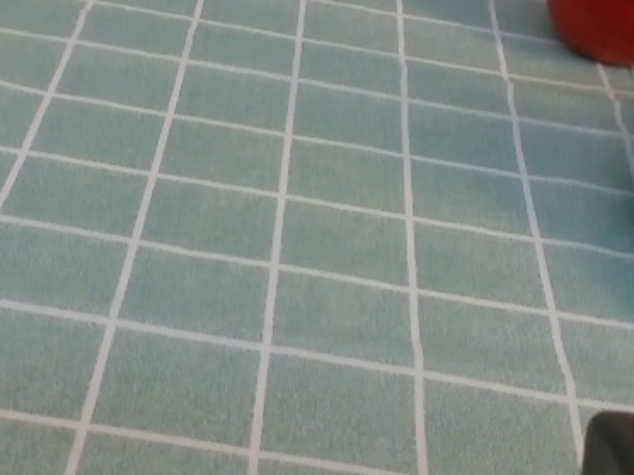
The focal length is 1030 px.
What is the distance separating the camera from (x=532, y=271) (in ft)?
1.28

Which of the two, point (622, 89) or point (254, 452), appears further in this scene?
point (622, 89)

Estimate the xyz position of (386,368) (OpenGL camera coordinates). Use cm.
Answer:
(2.2, -4.3, -33.7)

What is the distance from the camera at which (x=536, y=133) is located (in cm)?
46.7

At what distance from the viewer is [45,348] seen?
31.7 centimetres

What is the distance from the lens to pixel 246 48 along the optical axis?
48.3 cm

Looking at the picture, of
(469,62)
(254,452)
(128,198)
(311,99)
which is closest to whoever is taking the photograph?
(254,452)

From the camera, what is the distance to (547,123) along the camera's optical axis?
1.563ft

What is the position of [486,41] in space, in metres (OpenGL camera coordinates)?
(0.085, 0.099, -0.527)

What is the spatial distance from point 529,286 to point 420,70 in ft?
0.49

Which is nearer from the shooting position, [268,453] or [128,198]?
[268,453]

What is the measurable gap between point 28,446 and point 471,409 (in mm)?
136

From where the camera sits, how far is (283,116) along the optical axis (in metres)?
0.44

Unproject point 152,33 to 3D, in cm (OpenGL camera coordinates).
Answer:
(-7.6, 9.5, -47.7)

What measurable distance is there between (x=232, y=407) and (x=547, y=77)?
0.892ft

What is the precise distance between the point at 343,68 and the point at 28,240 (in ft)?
0.62

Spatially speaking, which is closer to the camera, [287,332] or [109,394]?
[109,394]

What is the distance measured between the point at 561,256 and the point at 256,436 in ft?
0.51

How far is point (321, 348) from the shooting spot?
340 millimetres

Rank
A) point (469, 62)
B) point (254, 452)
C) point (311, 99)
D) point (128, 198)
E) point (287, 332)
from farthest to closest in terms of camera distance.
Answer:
point (469, 62)
point (311, 99)
point (128, 198)
point (287, 332)
point (254, 452)

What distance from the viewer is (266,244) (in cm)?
37.6

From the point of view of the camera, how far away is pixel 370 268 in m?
0.38

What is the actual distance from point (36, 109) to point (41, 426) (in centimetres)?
16.5
